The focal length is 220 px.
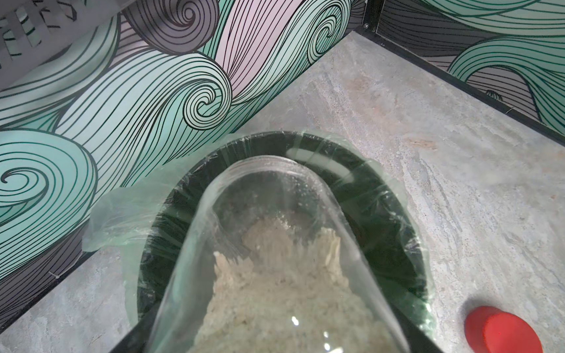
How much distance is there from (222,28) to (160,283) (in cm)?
36.4

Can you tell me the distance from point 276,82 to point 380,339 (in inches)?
20.42

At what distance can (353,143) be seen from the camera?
46.2 centimetres

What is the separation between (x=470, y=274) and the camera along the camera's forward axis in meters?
0.35

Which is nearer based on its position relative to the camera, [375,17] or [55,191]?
[55,191]

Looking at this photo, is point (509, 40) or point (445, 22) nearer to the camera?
point (509, 40)

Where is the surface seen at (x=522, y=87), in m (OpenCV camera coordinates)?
(0.482, -0.167, 0.478)

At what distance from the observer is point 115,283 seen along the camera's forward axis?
15.80 inches

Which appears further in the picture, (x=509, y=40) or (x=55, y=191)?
(x=509, y=40)

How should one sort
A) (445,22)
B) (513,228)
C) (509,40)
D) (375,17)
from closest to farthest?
(513,228) → (509,40) → (445,22) → (375,17)

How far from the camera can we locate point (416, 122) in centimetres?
46.4

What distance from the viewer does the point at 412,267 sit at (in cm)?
14.1

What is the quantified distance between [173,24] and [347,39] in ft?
1.34

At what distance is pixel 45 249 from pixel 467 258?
73.3 cm

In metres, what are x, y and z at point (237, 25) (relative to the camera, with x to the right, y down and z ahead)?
(-0.078, -0.239, 0.379)

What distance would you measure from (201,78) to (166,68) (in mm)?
61

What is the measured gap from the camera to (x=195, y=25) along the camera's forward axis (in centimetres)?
33.6

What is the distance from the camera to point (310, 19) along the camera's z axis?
47.7cm

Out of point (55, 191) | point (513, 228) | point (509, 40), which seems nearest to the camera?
point (55, 191)

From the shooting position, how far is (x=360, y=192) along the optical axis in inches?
7.08

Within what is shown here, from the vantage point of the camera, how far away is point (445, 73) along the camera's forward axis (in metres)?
0.52

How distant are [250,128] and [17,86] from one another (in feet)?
1.14

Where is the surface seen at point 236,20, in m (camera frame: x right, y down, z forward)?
(-0.078, -0.242, 0.372)
